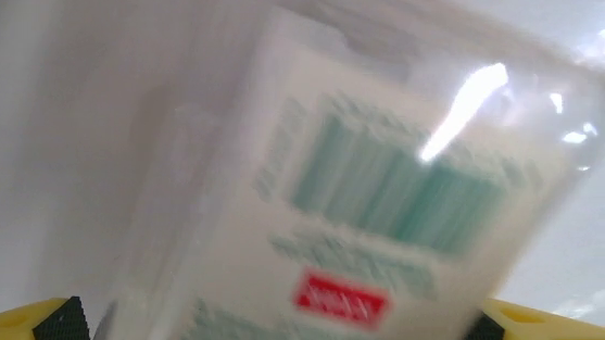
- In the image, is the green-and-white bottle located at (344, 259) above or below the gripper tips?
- Above.
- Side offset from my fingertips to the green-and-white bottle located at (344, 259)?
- 0.5 in to the right.
